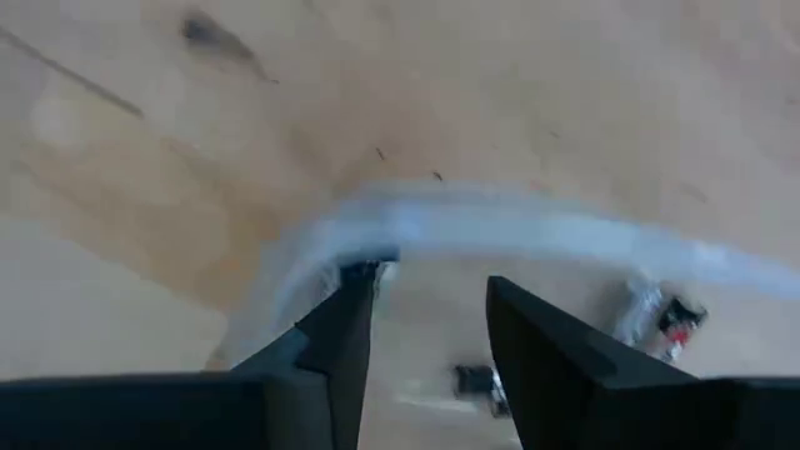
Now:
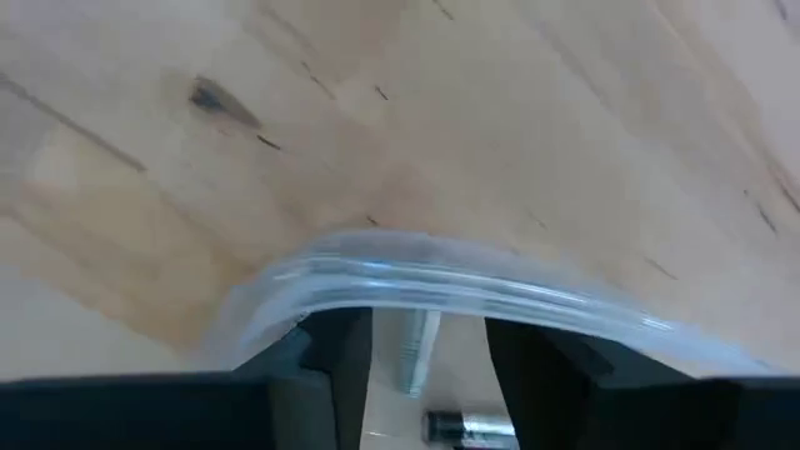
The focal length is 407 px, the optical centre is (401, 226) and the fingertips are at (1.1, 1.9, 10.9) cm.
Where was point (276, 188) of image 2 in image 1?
[280, 126]
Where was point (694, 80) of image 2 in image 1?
out of view
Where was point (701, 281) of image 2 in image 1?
[737, 204]
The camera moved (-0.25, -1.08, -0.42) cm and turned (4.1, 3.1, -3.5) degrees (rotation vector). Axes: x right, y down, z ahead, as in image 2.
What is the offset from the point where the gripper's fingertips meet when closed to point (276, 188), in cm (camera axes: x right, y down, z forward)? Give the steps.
In image 1: (280, 126)
Lens distortion: small
Without the rotation = (280, 126) rotated by (-4.1, -3.1, 3.5) degrees = (263, 147)
Disparity in y = 147 - 188 = -41 px
Pixels from centre = 147 - 226 = -79 px
Depth = (focal length · move down - pixels from centre · move ahead) / disparity = (407 · (-1.08) - (-79) · (-0.42)) / (-41) = (-439.56 - 33.18) / (-41) = -472.74 / (-41) = 11.5 cm
Right of the camera = (x - centre x) · depth / focal length = (276 - 401) · 11.5 / 407 = -3.5 cm
Down from the camera = (y - centre y) · depth / focal length = (188 - 226) · 11.5 / 407 = -1.1 cm
From the fingertips = (right, down, depth) - fingertips = (-3.5, -1.1, 11.5) - (1.1, 1.9, 10.9) = (-4.6, -3.0, 0.6) cm
Would closing now pinch that exact spot? no
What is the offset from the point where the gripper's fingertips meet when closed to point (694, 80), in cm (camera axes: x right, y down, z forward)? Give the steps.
In image 1: out of view, so can't triangulate
Estimated depth ≈ 11.3 cm
Right of the camera = (x - centre x) · depth / focal length = (694 - 401) · 11.3 / 407 = 8.1 cm
Down from the camera = (y - centre y) · depth / focal length = (80 - 226) · 11.3 / 407 = -4.1 cm
From the fingertips = (right, down, depth) - fingertips = (8.1, -4.1, 11.3) - (1.1, 1.9, 10.9) = (7.0, -6.0, 0.4) cm
Would closing now pinch that exact spot? no
